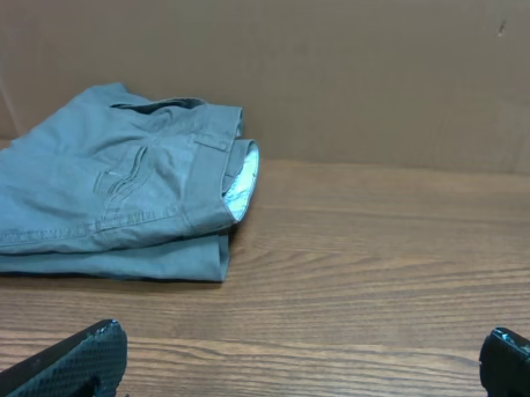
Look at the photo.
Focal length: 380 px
TCP to the grey cloth at <93, 201> along tool axis (inches): 9.0
required lateral move for the grey cloth at <93, 201>: left
